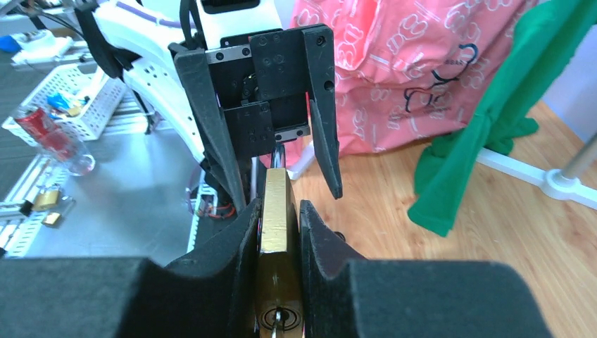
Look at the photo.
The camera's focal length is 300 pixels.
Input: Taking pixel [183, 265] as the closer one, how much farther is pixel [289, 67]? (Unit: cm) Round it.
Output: 16
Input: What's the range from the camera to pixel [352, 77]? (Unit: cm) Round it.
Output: 49
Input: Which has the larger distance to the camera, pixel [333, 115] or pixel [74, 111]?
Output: pixel [74, 111]
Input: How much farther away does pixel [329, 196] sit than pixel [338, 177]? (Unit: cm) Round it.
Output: 42
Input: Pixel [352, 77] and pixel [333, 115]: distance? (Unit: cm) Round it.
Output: 29
